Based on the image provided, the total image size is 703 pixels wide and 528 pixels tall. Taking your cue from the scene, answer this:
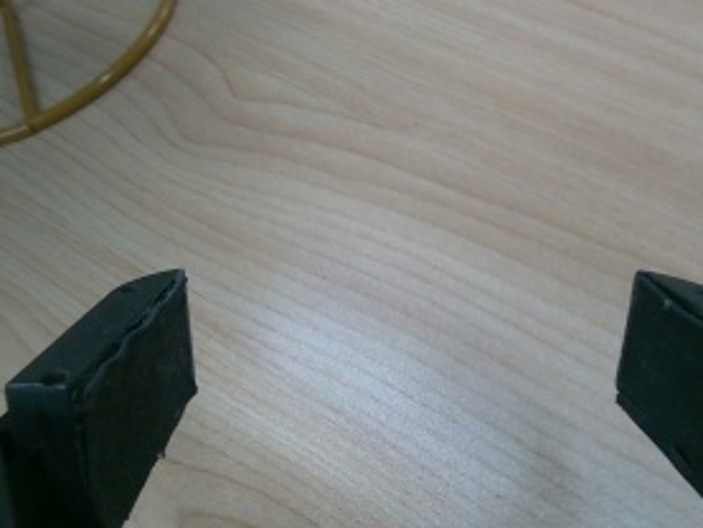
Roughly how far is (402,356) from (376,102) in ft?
0.311

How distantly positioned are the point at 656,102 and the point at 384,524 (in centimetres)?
15.9

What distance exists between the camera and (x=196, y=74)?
0.699 ft

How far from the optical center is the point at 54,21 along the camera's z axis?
0.239 meters

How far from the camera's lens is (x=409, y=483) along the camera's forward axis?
5.37 inches

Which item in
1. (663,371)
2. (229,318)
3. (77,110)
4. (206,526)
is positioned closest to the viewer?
(663,371)

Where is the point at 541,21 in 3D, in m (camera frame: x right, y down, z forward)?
(0.072, -0.092, 0.207)

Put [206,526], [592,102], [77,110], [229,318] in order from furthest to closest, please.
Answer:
[77,110]
[592,102]
[229,318]
[206,526]

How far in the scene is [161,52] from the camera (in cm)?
22.1

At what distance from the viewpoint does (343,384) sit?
0.150 m

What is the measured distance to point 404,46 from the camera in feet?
0.686

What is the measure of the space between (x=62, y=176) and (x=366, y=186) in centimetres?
10.9

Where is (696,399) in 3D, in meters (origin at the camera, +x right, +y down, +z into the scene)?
(0.050, 0.020, 0.078)

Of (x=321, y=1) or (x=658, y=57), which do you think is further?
(x=321, y=1)

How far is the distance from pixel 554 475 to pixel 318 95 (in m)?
0.146

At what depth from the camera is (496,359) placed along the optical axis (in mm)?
149

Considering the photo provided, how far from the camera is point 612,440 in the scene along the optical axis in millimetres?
136

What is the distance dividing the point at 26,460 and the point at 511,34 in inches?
8.05

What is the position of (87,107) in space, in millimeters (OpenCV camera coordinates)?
(-101, -60, 211)

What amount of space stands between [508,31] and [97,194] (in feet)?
0.528

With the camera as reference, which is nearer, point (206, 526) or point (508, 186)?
point (206, 526)

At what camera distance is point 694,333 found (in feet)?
0.257
